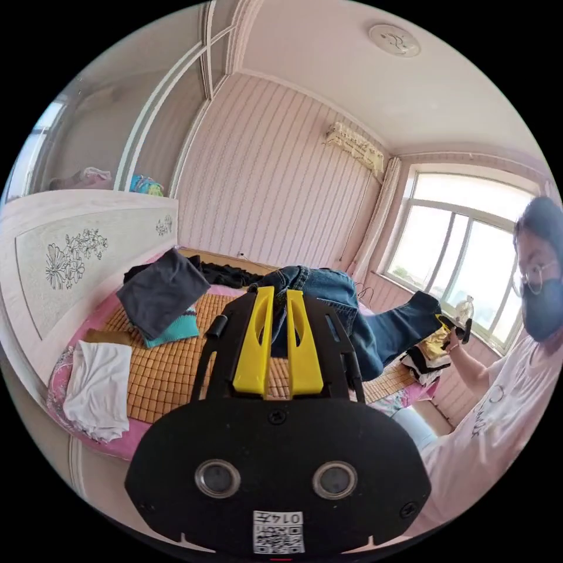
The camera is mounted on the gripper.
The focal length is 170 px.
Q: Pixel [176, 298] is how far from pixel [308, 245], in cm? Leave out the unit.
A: 230.7
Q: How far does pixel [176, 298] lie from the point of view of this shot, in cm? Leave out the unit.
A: 63.5
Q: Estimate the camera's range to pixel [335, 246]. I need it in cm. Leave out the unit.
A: 278.5
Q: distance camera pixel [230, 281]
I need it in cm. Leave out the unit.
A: 141.6
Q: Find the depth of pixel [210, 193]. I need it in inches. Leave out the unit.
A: 74.8
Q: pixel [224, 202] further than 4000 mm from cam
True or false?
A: false
